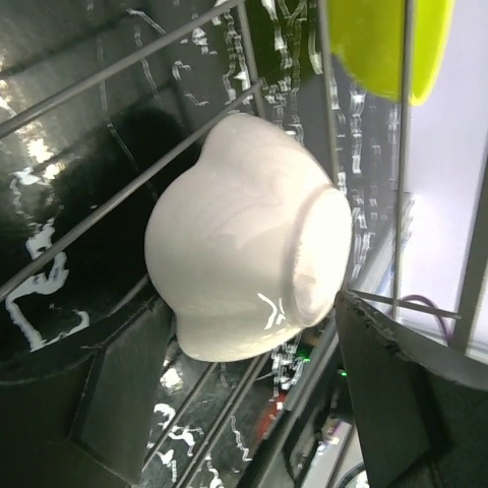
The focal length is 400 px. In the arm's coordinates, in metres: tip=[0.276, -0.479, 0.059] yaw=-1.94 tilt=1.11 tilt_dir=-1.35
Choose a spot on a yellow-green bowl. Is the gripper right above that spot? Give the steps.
Yellow-green bowl: pixel (365, 25)
Spot straight below the gripper: (254, 299)
Error right in the picture ≈ 0.113 m
Error up in the picture ≈ 0.109 m
Picture right, in the arm's axes = (cos(yaw), sin(yaw)) = (cos(-1.94), sin(-1.94)) = (-0.361, -0.933)
Picture up, in the arm's axes = (-sin(yaw), cos(yaw)) = (0.933, -0.361)
Move = error right * picture right + error up * picture up = 0.113 * (-0.361, -0.933) + 0.109 * (0.933, -0.361) = (0.061, -0.145) m
Target = tip + move = (0.276, -0.479) + (0.061, -0.145) = (0.337, -0.624) m
Distance to move = sqrt(0.061^2 + (-0.145)^2) = 0.157 m
Lined up (within 0.02 m)? 0.157 >= 0.02, so no
